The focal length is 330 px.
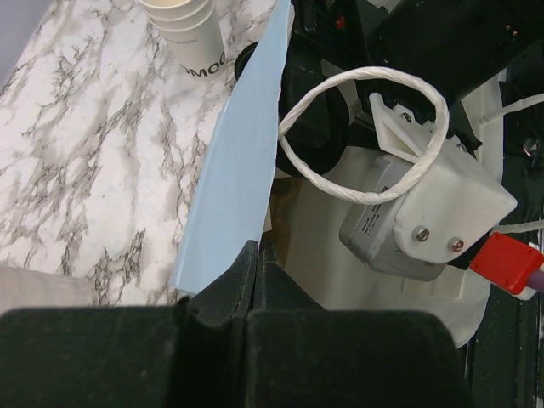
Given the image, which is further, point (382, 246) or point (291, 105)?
point (291, 105)

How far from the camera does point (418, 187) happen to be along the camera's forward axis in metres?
0.11

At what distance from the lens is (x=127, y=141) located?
1.580 ft

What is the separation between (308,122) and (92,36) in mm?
577

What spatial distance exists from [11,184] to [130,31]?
305mm

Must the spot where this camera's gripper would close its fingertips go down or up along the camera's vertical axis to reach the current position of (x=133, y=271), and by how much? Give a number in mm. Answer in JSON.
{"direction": "down", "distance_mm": 62}

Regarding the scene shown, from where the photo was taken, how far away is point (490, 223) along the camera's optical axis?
123 mm

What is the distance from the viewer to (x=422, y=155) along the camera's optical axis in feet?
0.37

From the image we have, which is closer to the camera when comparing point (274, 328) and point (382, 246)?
point (274, 328)

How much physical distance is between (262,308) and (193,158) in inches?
16.20

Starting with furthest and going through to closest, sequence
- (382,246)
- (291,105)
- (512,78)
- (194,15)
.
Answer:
(512,78)
(194,15)
(291,105)
(382,246)

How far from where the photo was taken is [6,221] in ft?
1.51

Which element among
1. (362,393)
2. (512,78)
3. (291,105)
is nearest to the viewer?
(362,393)

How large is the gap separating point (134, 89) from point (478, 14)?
0.49m

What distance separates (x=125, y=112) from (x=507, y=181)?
53.3 cm

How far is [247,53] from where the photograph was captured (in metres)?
0.48

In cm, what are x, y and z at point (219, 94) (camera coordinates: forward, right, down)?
(49.1, -8.1, -16.7)

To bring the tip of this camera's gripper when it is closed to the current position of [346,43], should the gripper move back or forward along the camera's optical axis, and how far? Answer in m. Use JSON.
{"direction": "forward", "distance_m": 0.021}

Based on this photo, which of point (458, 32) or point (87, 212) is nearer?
point (458, 32)

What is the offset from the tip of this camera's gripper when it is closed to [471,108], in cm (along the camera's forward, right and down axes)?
(5.7, 13.0, -8.1)

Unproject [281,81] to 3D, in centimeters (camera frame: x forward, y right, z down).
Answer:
(15.2, 0.3, -5.8)

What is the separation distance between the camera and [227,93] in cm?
49.0

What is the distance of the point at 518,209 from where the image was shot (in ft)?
1.31

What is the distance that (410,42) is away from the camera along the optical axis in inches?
5.75

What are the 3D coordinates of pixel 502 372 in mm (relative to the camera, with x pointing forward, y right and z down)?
(349, 242, 174)

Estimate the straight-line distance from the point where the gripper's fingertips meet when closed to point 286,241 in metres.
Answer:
0.22

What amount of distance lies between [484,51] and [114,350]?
165mm
